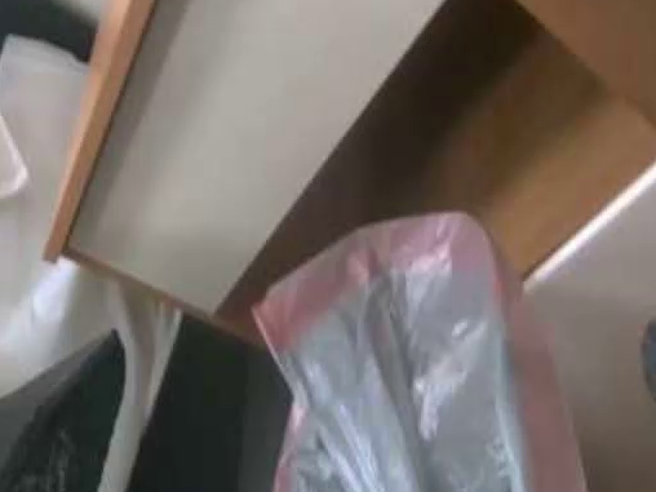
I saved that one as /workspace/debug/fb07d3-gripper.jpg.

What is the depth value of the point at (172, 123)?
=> 18.7 inches
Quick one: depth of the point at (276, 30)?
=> 16.6 inches
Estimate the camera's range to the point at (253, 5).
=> 16.1 inches
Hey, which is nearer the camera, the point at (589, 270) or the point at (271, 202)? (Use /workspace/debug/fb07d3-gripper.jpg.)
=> the point at (589, 270)
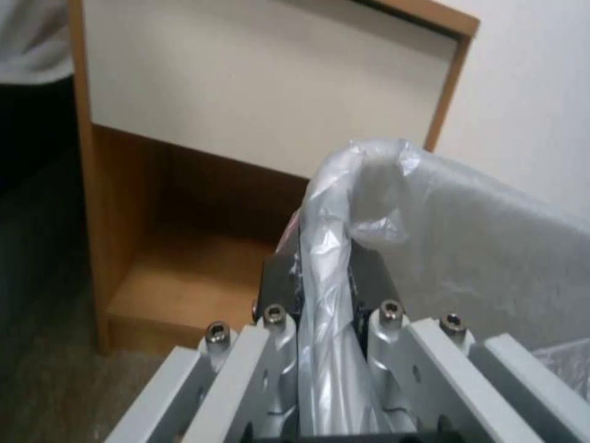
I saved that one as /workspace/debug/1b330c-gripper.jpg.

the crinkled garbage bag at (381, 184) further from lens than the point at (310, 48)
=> no
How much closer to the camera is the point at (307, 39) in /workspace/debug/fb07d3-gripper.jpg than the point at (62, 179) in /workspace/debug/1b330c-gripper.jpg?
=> 2.7 inches
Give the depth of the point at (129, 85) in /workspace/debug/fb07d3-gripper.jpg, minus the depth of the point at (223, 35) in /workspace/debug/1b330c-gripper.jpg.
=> 5.8 inches
